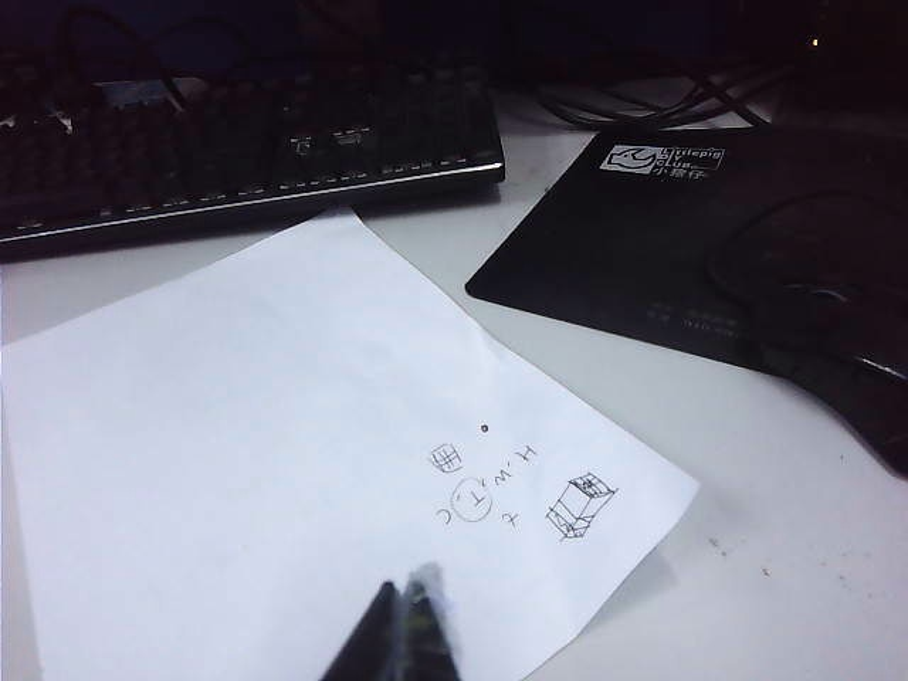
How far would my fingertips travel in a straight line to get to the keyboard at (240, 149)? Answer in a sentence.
The fingertips are 0.383m from the keyboard at (240, 149).
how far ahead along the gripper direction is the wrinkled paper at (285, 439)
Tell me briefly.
Still 0.149m.
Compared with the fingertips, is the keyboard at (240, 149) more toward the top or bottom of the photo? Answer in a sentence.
The keyboard at (240, 149) is closer to the top edge than the fingertips.
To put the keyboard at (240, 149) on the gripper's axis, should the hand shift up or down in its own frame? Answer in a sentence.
To aim directly at the keyboard at (240, 149), the end effector must shift, in its own frame, down.
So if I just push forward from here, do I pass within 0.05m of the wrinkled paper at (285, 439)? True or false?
false
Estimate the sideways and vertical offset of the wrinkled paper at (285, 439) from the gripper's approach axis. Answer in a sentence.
Move the gripper 0.069m to the left and 0.099m down.
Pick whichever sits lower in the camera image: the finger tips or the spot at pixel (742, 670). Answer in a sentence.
The spot at pixel (742, 670) is lower in the camera image.
